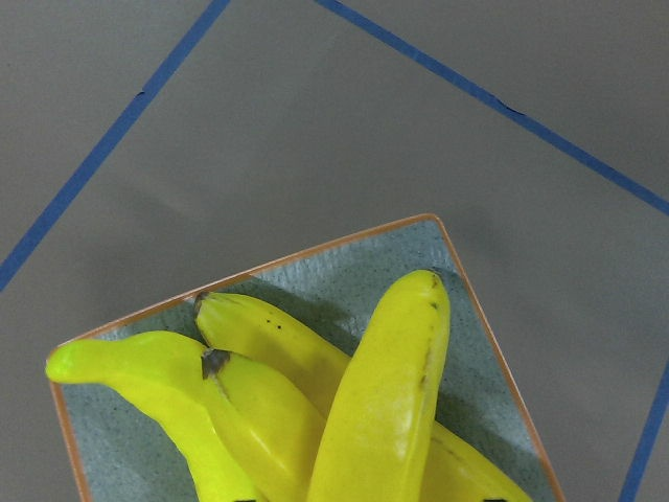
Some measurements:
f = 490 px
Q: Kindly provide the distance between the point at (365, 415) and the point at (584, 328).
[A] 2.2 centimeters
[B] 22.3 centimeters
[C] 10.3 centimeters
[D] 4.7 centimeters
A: B
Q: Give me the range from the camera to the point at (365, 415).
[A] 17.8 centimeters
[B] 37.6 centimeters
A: A
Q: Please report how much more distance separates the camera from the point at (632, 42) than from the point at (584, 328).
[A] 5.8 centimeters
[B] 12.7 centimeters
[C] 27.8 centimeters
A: A
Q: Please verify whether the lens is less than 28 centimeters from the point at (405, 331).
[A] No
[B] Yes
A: B
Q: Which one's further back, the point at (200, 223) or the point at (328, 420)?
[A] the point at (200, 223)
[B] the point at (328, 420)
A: A
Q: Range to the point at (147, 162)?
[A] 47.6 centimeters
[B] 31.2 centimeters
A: B
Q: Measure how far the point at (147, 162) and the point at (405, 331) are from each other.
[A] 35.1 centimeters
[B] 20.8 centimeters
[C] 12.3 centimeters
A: B
